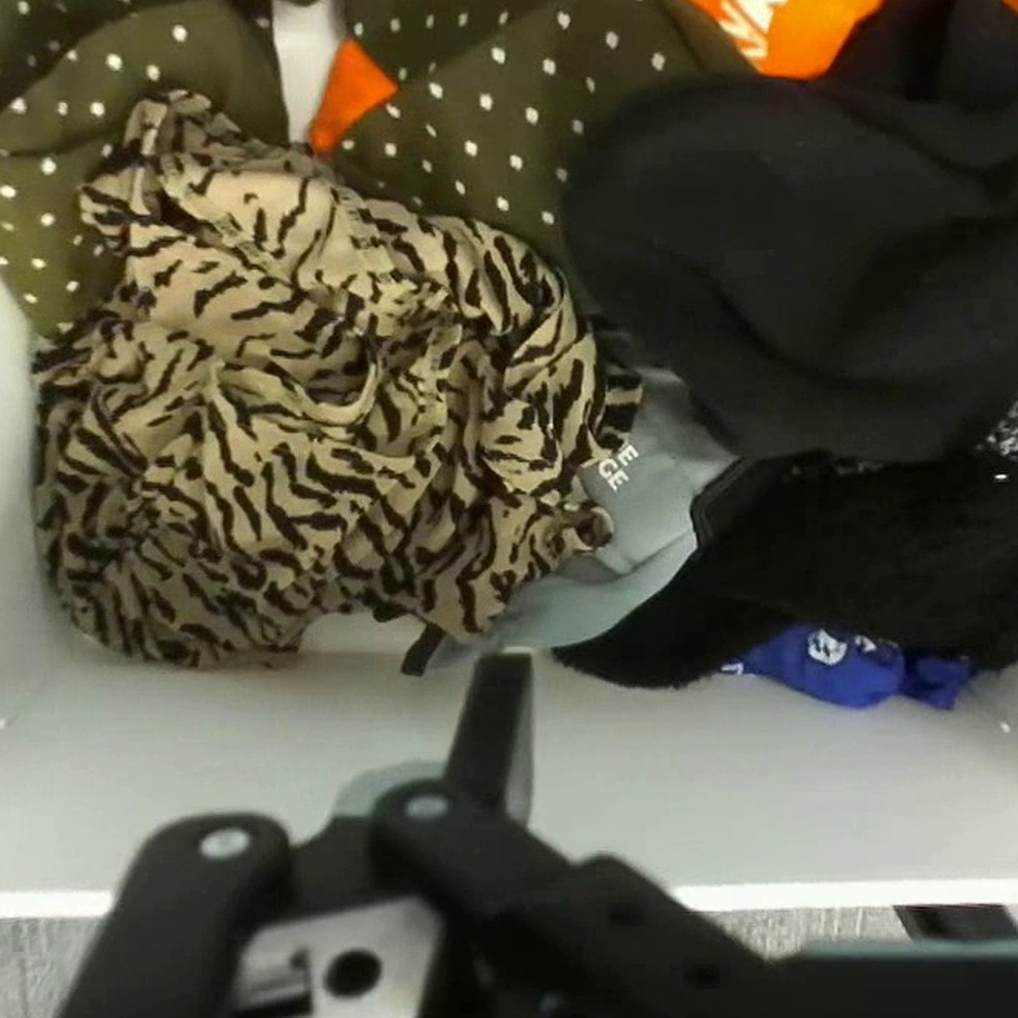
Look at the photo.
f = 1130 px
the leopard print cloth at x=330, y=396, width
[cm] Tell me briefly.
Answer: roughly 19.1 cm
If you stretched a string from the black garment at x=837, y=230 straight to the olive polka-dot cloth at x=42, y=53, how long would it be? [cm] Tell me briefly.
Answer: Approximately 23.9 cm.
